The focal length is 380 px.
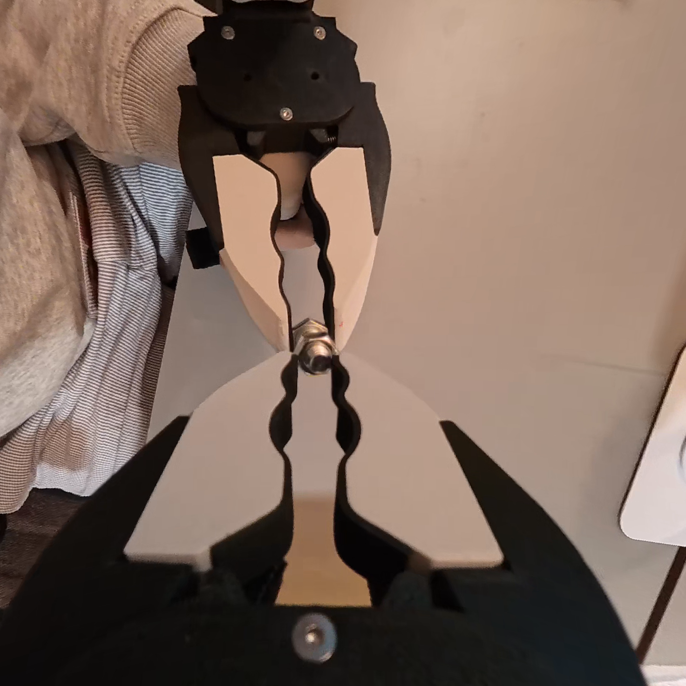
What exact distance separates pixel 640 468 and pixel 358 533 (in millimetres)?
465

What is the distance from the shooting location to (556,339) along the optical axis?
0.368 meters

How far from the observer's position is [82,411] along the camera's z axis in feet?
1.079

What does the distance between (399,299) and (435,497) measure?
0.262m

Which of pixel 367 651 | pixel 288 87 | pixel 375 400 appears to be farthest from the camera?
pixel 288 87

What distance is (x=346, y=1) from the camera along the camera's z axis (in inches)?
11.65

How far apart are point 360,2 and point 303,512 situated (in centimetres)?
39.9

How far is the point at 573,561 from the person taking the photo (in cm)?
6.4

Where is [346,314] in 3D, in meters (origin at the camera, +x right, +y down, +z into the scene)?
(0.001, -0.011, 0.172)

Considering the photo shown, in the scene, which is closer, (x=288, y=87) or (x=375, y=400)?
(x=375, y=400)

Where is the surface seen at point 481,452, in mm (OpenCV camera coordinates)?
(32, 26, 87)

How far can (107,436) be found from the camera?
0.336 meters

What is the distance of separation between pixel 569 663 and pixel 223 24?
0.235 m

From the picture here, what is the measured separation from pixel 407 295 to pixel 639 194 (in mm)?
234

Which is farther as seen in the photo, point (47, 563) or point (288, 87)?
point (288, 87)

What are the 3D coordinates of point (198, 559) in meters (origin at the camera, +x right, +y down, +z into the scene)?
(-0.025, 0.037, 0.059)

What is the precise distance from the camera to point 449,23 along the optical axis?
1.037 ft

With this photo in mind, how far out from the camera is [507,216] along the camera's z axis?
0.344 m

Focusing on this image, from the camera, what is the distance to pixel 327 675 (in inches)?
1.68

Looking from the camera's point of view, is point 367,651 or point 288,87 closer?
point 367,651

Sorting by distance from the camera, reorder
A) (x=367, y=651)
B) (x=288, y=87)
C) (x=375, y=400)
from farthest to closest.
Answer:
1. (x=288, y=87)
2. (x=375, y=400)
3. (x=367, y=651)

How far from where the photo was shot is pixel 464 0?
31.7 cm

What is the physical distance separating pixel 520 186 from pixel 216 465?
0.355 m
